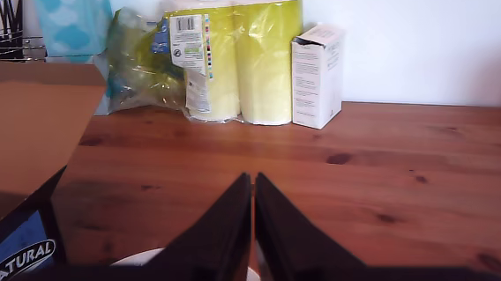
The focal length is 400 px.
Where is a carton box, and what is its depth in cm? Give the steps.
Location: (317, 48)
Edges: (317, 25), (317, 128)
Size in the image = 128 - 25 = 103 px
Real size ≈ 17.4 cm
Depth = focal length * real size / size in the image = 400 * 17.4 / 103 = 67.6 cm
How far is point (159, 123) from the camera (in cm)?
73.6
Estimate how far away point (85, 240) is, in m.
0.45
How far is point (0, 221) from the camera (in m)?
0.32
